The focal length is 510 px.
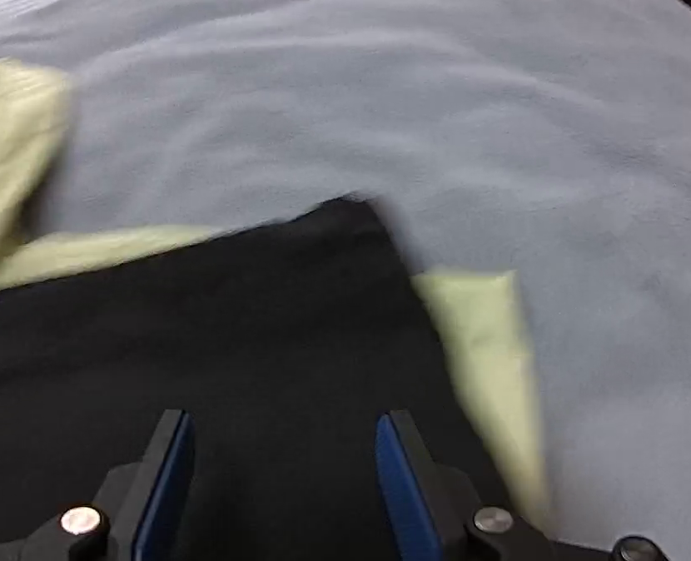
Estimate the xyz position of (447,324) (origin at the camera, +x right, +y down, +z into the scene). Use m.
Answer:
(0.035, 0.015, 0.169)

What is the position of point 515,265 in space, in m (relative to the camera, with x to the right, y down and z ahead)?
(0.068, -0.006, 0.196)

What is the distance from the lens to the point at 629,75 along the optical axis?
0.26 m

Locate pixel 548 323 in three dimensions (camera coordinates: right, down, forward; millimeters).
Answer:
(76, 16, 180)

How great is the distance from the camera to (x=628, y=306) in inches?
6.98

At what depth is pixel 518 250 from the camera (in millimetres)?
199

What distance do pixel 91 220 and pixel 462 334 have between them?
7.48 inches

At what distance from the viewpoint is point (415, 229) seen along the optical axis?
0.21 metres

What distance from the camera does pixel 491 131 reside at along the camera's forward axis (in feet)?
0.79

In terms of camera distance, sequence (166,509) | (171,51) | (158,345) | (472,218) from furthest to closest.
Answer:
(171,51) > (472,218) > (158,345) > (166,509)

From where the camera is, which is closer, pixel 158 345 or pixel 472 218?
pixel 158 345

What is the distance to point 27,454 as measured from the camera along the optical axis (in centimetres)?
13.1

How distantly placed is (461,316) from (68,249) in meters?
0.18

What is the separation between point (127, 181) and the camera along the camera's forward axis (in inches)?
9.84

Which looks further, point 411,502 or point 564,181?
point 564,181

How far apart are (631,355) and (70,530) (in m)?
0.18

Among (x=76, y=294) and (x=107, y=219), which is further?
(x=107, y=219)

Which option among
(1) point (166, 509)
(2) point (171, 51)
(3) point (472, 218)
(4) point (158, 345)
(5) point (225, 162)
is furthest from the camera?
(2) point (171, 51)

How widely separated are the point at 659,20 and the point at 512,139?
0.737 ft

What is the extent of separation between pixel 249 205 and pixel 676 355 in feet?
0.64

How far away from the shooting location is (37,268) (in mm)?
214

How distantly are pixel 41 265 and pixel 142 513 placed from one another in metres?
0.19

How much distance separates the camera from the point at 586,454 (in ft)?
0.49
